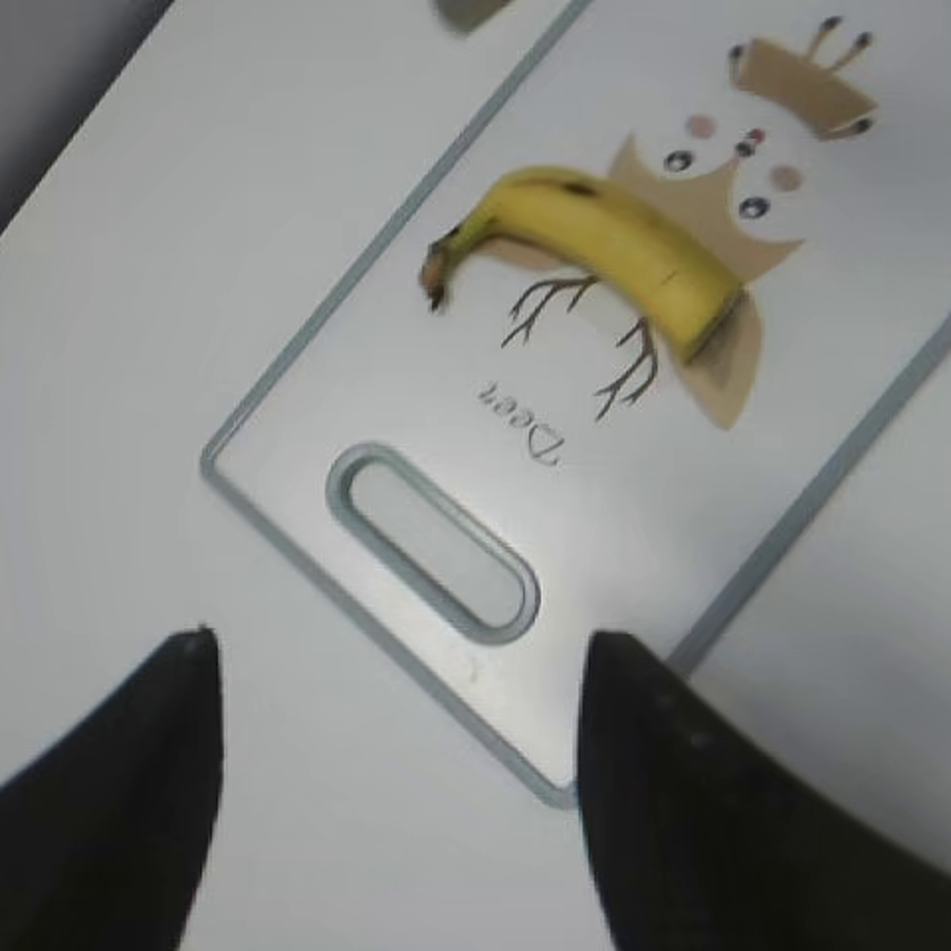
Measuring the banana's sideways offset from the gripper along the camera's right-to-left axis, is it positive or negative? Negative.
If I nudge the banana horizontally to increase its separation from the gripper, does it move right or left? Right.
